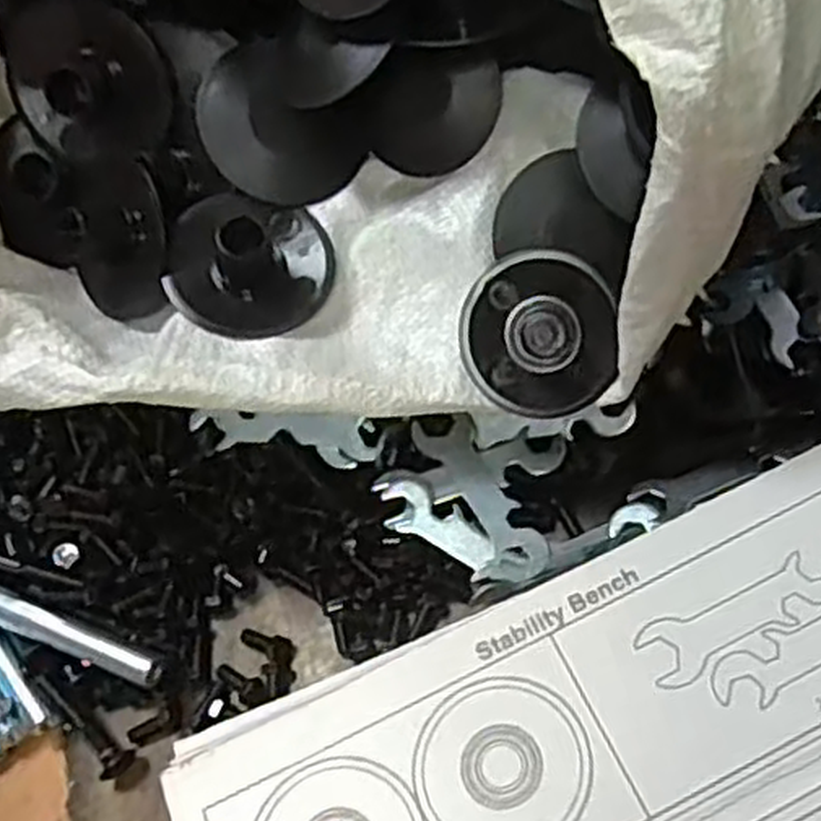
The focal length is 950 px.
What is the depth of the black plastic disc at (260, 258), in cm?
40.7
